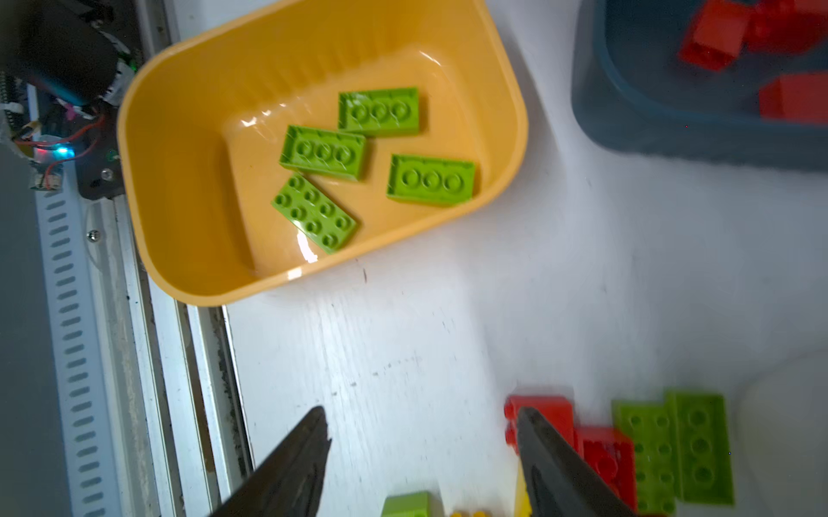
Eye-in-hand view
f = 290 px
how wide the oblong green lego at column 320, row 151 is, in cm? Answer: Maybe 3.4 cm.
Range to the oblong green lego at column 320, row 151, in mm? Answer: The depth is 232 mm.
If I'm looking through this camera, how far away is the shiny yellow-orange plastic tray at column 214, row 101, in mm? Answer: The depth is 227 mm.
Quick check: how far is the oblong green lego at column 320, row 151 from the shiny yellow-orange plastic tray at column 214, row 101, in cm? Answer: Close to 9.0 cm.
